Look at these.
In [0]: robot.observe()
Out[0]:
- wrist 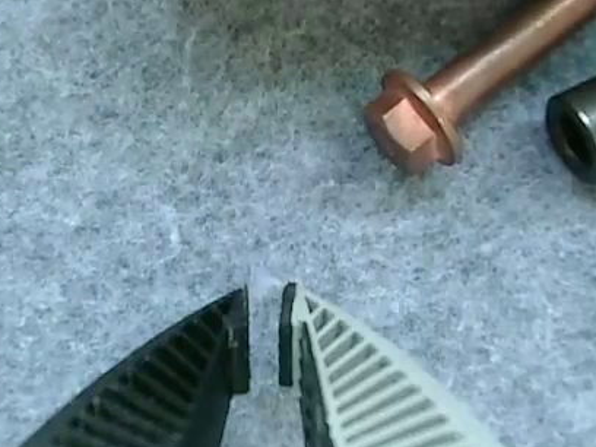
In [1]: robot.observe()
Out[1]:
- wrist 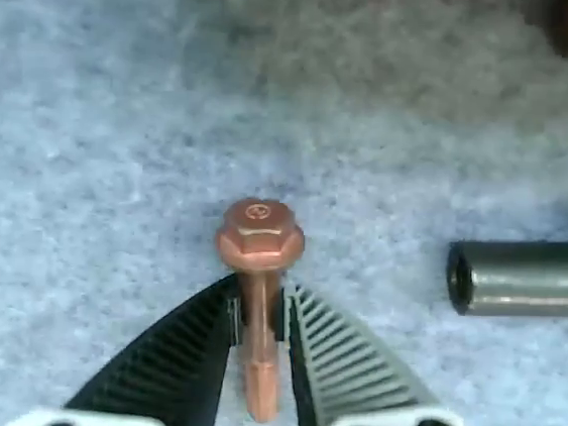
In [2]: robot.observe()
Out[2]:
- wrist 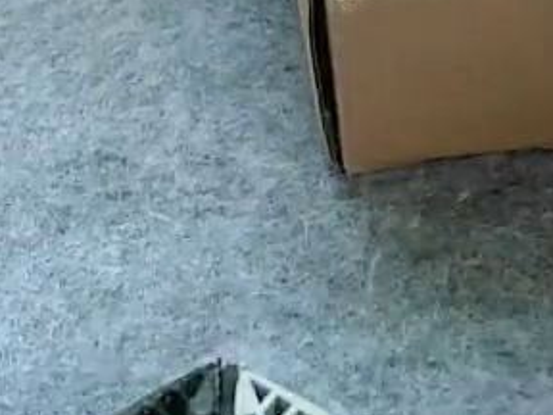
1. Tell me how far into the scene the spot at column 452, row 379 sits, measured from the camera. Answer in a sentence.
That's 17.2 centimetres.
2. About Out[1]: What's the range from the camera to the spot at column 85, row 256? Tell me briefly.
Looks like 11.6 centimetres.
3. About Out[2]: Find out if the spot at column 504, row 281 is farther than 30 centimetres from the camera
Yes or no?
no
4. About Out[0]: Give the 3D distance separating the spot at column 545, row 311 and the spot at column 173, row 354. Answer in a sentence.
It's about 7.0 centimetres.
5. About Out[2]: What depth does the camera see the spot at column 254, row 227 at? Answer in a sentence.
The depth is 19.6 centimetres.
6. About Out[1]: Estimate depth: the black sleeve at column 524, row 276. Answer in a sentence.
It's roughly 9.8 centimetres from the lens.
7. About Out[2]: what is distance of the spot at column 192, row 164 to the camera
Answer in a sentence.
It's about 20.7 centimetres away.
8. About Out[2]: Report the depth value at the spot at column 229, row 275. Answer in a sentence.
Its depth is about 19.0 centimetres.
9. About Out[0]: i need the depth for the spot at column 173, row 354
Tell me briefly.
10.6 centimetres or so.
